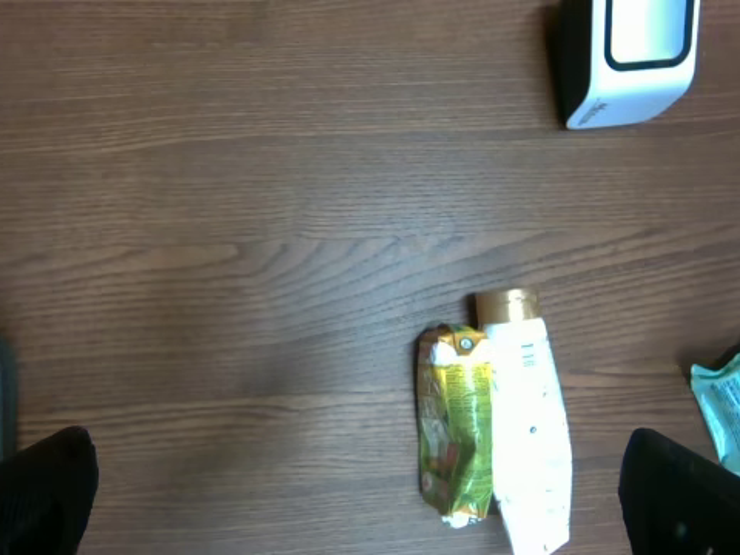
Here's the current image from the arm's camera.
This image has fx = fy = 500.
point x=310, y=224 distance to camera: 41 centimeters
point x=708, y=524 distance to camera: 7 centimeters
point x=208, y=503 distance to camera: 38 centimeters
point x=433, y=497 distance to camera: 38 centimeters
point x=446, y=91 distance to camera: 44 centimeters
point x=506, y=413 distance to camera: 38 centimeters
